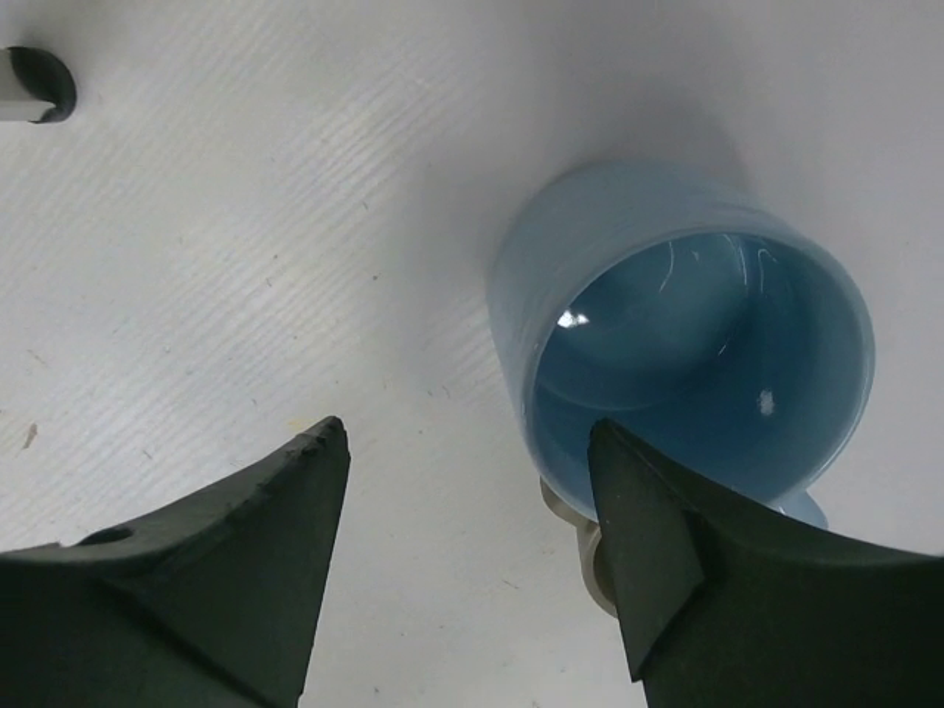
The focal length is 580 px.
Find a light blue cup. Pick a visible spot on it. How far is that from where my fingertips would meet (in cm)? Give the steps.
Where the fingertips would meet: pixel (468, 426), depth ≈ 14.9 cm
Light blue cup: pixel (657, 306), depth ≈ 22.1 cm
Forward = object depth - fingertip depth = 22.1 - 14.9 = 7.2 cm
Right of the fingertips ≈ 7.2 cm
Down from the fingertips ≈ -3.8 cm
Straight-line distance = √(forward² + right² + down²) = √(7.2² + 7.2² + (-3.8)²) = 10.9 cm
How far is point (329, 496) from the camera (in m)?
0.128
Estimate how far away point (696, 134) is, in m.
0.199
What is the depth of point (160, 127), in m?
0.201
